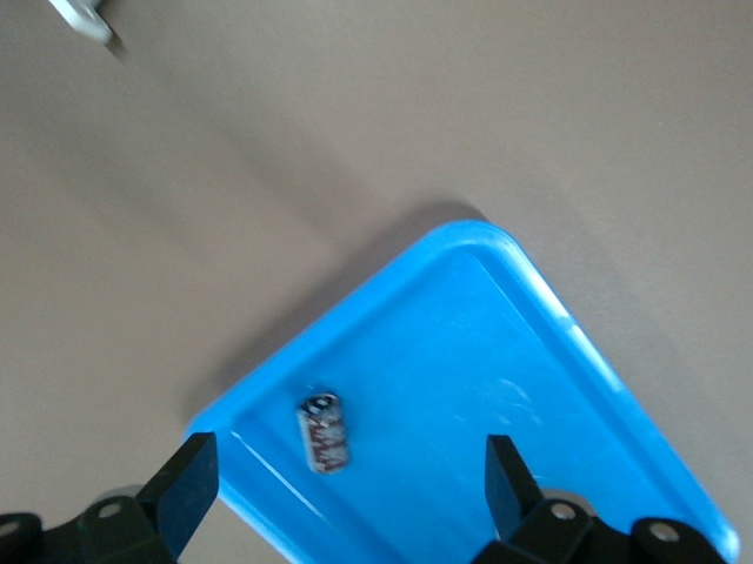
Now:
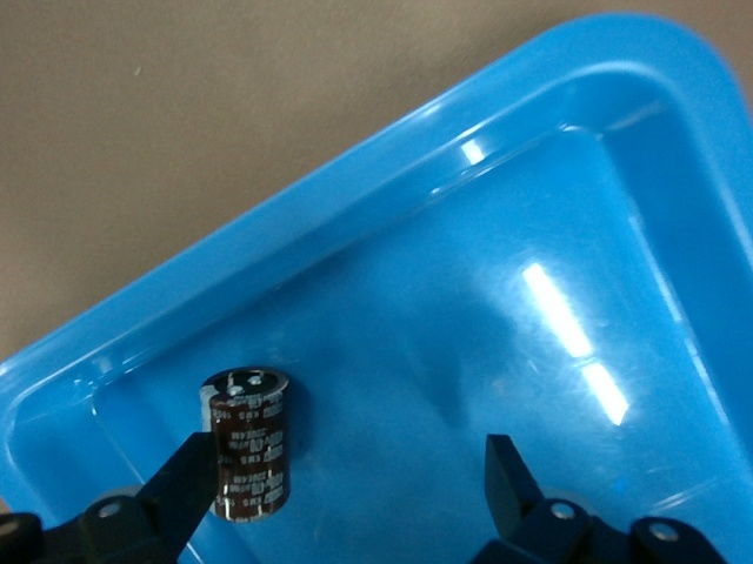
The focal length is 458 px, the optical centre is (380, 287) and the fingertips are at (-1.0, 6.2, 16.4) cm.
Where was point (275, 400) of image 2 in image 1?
[336, 411]
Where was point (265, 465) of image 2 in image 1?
[337, 444]
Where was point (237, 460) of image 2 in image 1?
[322, 443]
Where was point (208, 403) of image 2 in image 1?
[302, 417]
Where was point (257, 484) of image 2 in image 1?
[334, 454]
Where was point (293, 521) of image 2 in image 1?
[355, 471]
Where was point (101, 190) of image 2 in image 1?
[219, 320]
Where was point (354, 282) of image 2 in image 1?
[363, 345]
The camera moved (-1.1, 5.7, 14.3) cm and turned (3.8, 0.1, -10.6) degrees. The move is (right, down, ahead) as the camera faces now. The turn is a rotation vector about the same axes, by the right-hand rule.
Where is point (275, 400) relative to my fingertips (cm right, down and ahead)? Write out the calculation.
In image 1: (336, 411)
Lens distortion: small
Without the rotation = (336, 411) rotated by (-3.8, -0.1, 10.6) degrees = (309, 434)
Disparity in x = 309 - 275 = 34 px
Pixels from centre = 309 - 380 = -71 px
Depth = (focal length · move right - pixels from centre · move ahead) / disparity = (458 · (-1.1) - (-71) · 14.3) / 34 = (-503.8 - (-1015.3)) / 34 = 511.5 / 34 = 15.0 cm
Right of the camera = (x - centre x) · depth / focal length = (275 - 380) · 15.0 / 458 = -3.4 cm
Down from the camera = (y - centre y) · depth / focal length = (400 - 287) · 15.0 / 458 = 3.7 cm
Offset = (right, down, depth) - fingertips = (-3.4, 3.7, 15.0) - (-1.0, 6.2, 16.4) = (-2.4, -2.5, -1.4) cm
Would the fingertips close on that exact spot? no
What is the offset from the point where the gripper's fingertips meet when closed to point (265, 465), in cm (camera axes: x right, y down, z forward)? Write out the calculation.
In image 1: (337, 444)
Lens distortion: small
Without the rotation = (337, 444) rotated by (-3.8, -0.1, 10.6) degrees = (303, 468)
Disparity in x = 303 - 265 = 38 px
Pixels from centre = 303 - 380 = -77 px
Depth = (focal length · move right - pixels from centre · move ahead) / disparity = (458 · (-1.1) - (-77) · 14.3) / 38 = (-503.8 - (-1101.1)) / 38 = 597.3 / 38 = 15.7 cm
Right of the camera = (x - centre x) · depth / focal length = (265 - 380) · 15.7 / 458 = -3.9 cm
Down from the camera = (y - centre y) · depth / focal length = (465 - 287) · 15.7 / 458 = 6.1 cm
Offset = (right, down, depth) - fingertips = (-3.9, 6.1, 15.7) - (-1.0, 6.2, 16.4) = (-2.9, -0.1, -0.7) cm
Would the fingertips close on that exact spot? maybe
